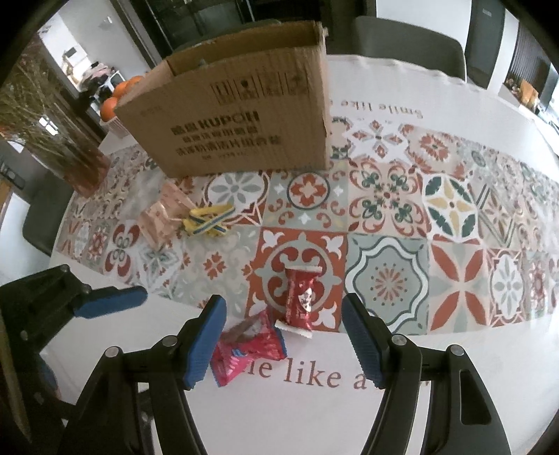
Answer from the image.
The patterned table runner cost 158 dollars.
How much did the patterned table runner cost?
158 dollars
Next, the distance between the yellow-blue wrapper near column 209, row 218 and the cardboard box near column 244, row 115.
about 11.6 centimeters
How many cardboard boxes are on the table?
There is one cardboard box.
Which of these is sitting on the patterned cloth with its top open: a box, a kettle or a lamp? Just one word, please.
Box
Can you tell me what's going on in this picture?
A black robotic gripper is poised over small wrapped items on a white table with a patterned runner, with an open cardboard box behind them.
